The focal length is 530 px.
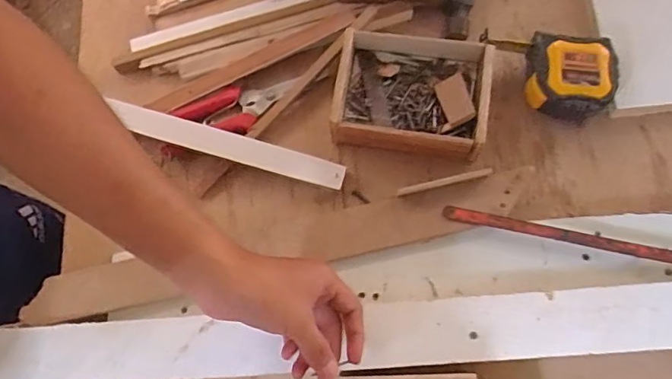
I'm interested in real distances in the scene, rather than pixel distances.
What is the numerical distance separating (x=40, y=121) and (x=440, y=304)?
335 mm

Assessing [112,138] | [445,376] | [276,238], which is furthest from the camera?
[276,238]

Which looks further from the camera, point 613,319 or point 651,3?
point 651,3

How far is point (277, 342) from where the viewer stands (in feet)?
1.485

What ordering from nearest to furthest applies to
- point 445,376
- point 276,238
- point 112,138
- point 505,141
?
point 112,138 < point 445,376 < point 276,238 < point 505,141

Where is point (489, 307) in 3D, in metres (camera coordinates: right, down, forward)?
(0.131, 0.100, 0.452)

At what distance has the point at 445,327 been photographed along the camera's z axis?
450 millimetres

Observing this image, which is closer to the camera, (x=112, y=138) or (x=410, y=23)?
(x=112, y=138)

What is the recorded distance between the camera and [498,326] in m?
0.447

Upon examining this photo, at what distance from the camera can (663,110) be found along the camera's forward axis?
533 mm

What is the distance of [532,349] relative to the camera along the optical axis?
1.447 feet

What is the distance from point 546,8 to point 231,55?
34.5cm

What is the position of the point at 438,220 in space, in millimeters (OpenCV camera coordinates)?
(94, 28, 487)

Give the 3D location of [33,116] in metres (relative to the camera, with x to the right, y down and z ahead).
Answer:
(-0.193, -0.046, 0.338)

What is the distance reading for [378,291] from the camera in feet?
1.581

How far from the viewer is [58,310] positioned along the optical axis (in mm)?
482

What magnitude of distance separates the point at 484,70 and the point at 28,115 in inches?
15.56

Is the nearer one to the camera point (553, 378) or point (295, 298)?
point (295, 298)

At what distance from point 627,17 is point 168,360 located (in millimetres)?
592

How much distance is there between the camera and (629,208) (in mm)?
493

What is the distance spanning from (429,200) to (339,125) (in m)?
0.110

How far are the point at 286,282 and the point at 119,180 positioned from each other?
0.135 metres

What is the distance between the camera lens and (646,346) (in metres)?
0.437
